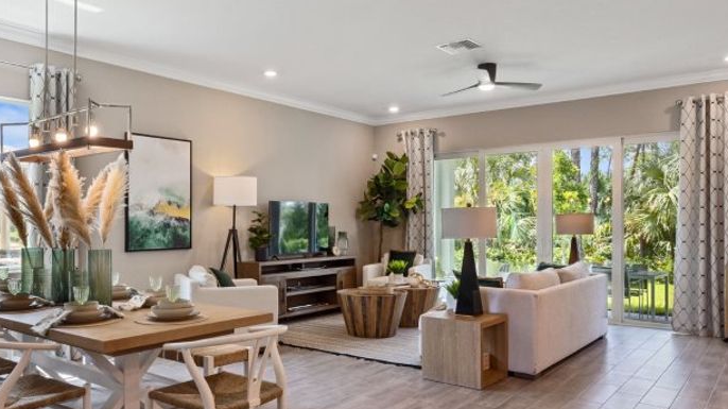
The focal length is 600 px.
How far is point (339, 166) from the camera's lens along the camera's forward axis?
851cm

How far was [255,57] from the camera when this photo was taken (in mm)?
5660

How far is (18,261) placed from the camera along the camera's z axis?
15.7 feet

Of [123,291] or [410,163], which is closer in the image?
[123,291]

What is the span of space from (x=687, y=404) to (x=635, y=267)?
3295 mm

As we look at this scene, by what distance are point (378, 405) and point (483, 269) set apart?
4.67m

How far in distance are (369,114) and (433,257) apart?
2292mm

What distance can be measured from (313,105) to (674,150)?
424 cm

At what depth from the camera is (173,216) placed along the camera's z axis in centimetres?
592

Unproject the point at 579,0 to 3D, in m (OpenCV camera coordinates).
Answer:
(1.51, -1.45, 4.48)

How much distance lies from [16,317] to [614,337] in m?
5.72

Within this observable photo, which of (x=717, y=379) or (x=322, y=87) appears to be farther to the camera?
(x=322, y=87)

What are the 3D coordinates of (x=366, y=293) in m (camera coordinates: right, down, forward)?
(0.01, 0.91, 6.11)

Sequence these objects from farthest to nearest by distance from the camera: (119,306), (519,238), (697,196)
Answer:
(519,238)
(697,196)
(119,306)

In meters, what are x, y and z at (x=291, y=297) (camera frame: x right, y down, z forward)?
(-0.91, 1.15, 7.27)

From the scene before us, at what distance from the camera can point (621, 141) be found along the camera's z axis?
7380 millimetres

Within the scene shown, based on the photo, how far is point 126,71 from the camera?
5.54 metres

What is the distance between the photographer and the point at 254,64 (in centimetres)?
589

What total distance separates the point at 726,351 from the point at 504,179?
3204mm

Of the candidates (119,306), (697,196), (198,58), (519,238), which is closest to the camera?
(119,306)

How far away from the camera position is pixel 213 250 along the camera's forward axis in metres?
6.46

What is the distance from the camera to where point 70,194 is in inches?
109

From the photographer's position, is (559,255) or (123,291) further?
(559,255)
